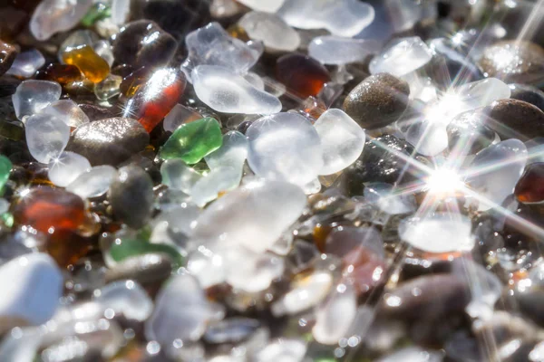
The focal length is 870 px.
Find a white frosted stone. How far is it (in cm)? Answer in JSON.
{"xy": [250, 215], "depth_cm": 12.5}
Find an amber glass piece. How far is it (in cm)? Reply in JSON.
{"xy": [49, 210], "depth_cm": 12.8}
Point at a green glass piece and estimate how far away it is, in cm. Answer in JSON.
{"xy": [142, 249], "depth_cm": 12.5}
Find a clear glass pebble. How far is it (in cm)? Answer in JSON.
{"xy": [231, 92], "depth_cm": 14.9}
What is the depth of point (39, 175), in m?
0.141
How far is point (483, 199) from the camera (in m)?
0.139
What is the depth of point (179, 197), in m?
0.133
